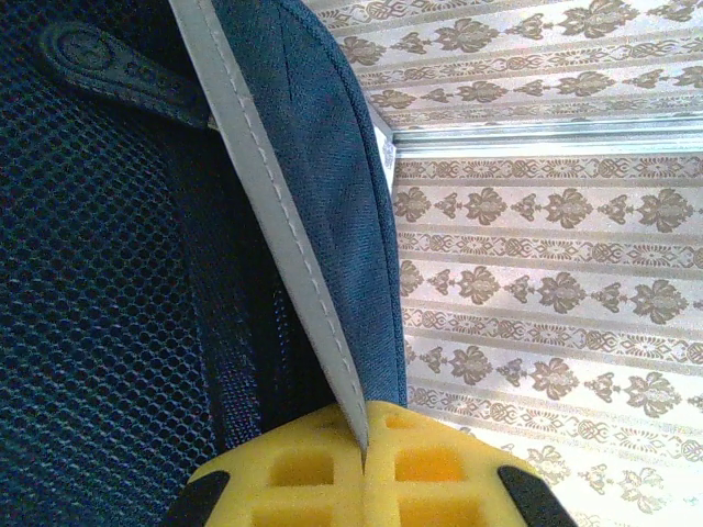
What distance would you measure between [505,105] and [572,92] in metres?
0.10

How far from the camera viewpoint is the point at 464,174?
0.79 meters

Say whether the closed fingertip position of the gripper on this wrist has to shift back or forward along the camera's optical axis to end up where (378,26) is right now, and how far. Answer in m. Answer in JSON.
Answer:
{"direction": "forward", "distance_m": 0.399}

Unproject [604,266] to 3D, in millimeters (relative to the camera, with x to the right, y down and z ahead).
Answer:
(399, 3, 679)

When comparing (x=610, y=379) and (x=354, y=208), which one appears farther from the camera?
(x=610, y=379)

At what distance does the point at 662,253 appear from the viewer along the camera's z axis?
2.132ft

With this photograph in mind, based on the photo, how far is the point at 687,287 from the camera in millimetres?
635

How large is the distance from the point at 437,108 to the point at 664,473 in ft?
2.14

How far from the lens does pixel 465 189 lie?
2.563ft

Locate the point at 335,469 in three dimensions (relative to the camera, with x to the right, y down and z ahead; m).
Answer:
(-0.003, 0.032, 0.065)

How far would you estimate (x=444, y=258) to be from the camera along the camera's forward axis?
2.569ft

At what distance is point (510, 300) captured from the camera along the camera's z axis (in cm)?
73.0

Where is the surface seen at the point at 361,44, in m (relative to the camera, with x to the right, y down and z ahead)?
(0.008, -0.275, 0.532)

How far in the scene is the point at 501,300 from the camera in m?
0.74

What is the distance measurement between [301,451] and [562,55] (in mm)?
584

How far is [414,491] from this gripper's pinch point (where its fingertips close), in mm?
36

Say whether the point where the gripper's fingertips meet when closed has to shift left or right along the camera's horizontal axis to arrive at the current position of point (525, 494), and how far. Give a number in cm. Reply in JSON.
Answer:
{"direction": "right", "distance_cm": 2.1}

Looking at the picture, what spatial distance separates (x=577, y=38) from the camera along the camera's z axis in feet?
1.56

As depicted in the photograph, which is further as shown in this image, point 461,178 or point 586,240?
point 461,178

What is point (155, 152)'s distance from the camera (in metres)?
0.09

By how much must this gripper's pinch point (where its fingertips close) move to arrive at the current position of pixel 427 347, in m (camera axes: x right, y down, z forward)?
(0.130, 0.117, 0.684)

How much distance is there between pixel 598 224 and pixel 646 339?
19.2 cm

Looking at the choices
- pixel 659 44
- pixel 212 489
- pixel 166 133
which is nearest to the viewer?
pixel 212 489

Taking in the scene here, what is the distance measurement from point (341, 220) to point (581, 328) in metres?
0.70

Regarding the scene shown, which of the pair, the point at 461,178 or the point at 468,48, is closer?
the point at 468,48

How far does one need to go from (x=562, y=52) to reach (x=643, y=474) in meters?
0.61

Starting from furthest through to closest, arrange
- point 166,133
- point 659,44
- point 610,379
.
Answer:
point 610,379 > point 659,44 > point 166,133
